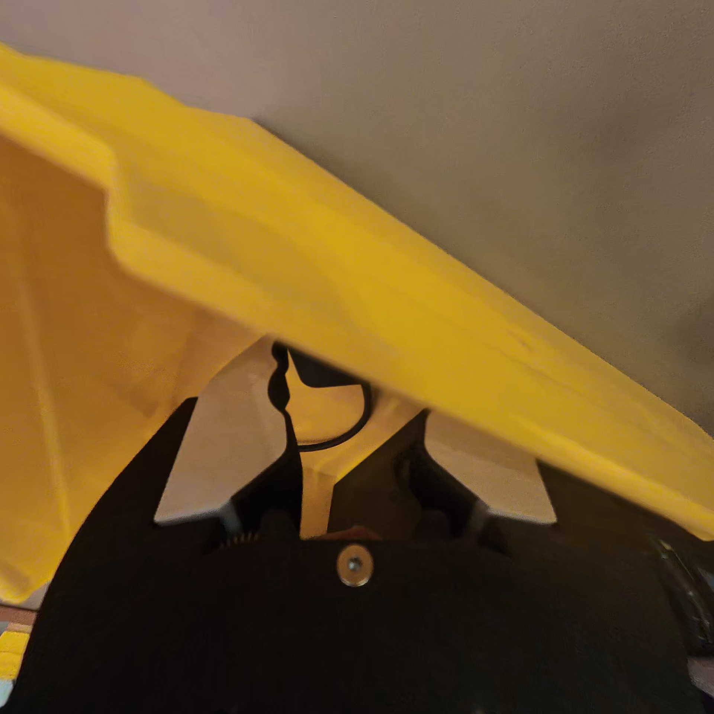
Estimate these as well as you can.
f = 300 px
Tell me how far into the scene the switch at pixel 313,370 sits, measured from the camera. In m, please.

0.145 metres from the camera.

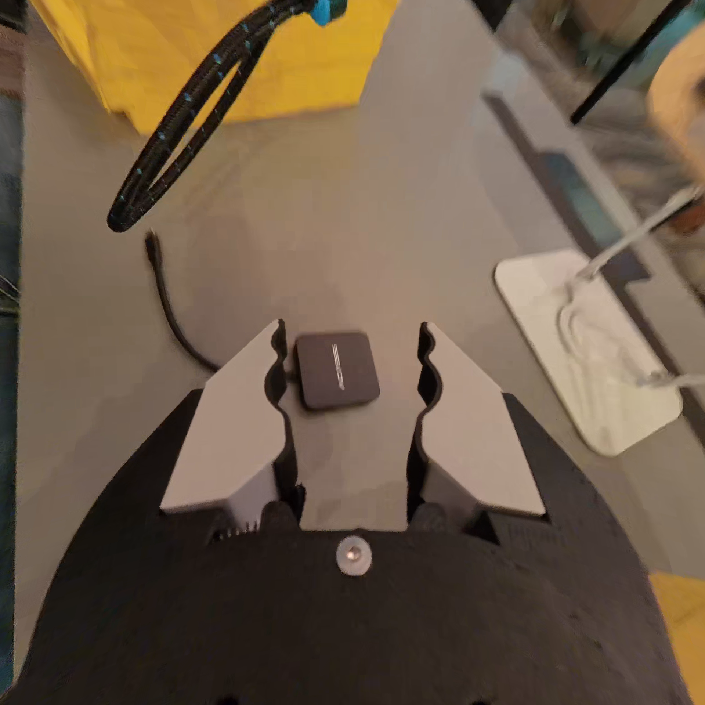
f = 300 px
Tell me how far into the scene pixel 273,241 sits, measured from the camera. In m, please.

0.272 metres from the camera.

